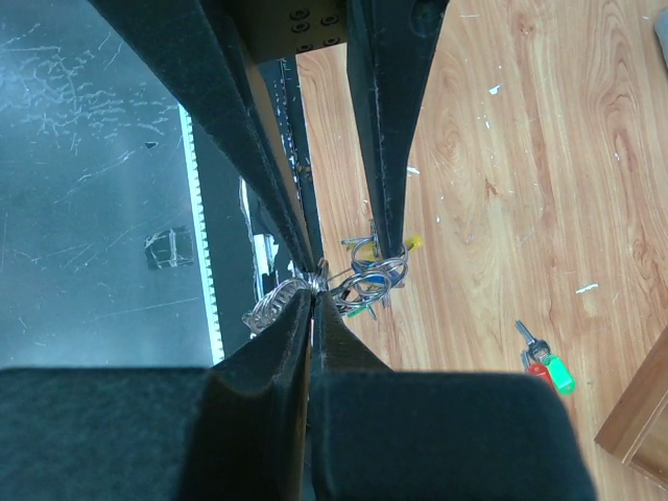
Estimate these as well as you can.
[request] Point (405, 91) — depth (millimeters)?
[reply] 100 millimeters
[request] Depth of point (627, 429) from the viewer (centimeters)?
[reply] 43 centimeters
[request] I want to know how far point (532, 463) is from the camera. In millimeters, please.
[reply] 29 millimeters
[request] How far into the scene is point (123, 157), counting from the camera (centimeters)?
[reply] 49 centimeters
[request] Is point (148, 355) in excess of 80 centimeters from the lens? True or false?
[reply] false
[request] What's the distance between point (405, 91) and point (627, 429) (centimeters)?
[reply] 50 centimeters
